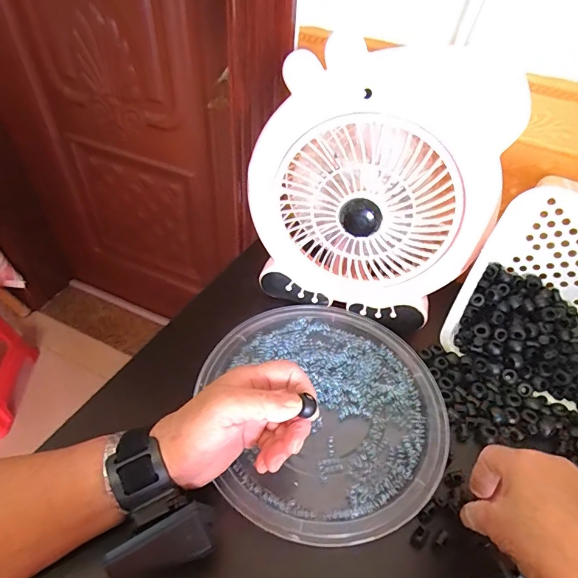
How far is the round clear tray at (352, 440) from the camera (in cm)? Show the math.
Opposite edges: (194, 393), (441, 395)
True span ≈ 24.1 cm
Span in pixels = √((441 - 194)² + (395 - 393)²) = 247 px
Focal length ≈ 400 px
Distance = focal length × true span / span in pixels = 400 × 24.1 / 247 = 39.0 cm
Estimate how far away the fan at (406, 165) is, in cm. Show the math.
Opposite edges: (478, 52), (396, 332)
True span ≈ 29.4 cm
Span in pixels = √((478 - 396)² + (332 - 52)²) = 292 px
Distance = focal length × true span / span in pixels = 400 × 29.4 / 292 = 40.3 cm
